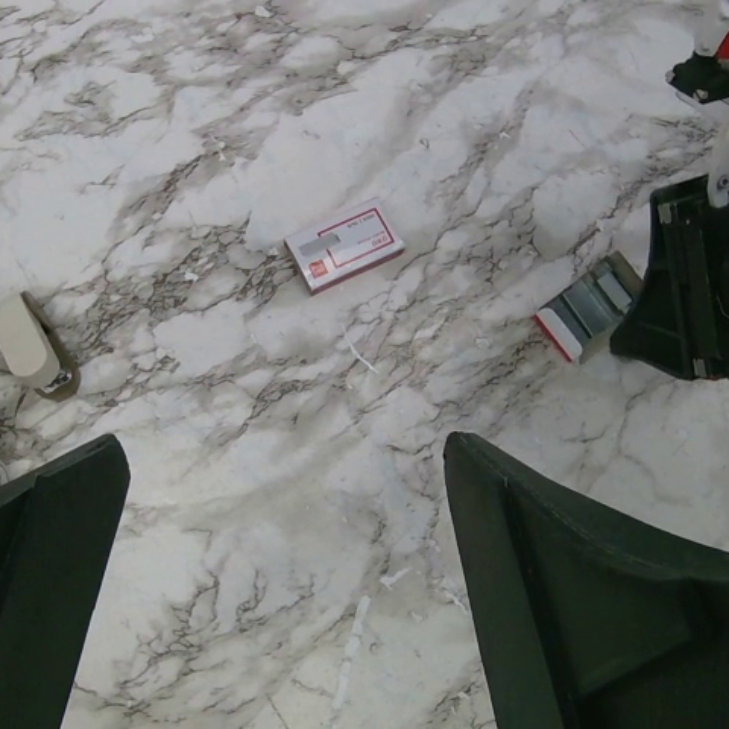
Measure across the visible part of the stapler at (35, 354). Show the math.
True size ~ 6.5 cm
Edge pixels: (2, 302), (63, 398)
Apparent size = sqrt((63 - 2)**2 + (398 - 302)**2) = 114 px
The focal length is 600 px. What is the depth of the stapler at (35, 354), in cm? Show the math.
Distance from the camera = focal length * true size / apparent size = 600 * 6.5 / 114 = 34.2 cm
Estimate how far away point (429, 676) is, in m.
0.34
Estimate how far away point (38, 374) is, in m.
0.32
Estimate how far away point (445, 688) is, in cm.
34.0
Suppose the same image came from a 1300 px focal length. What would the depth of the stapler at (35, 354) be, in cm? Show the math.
Distance from the camera = focal length * true size / apparent size = 1300 * 6.5 / 114 = 74.1 cm
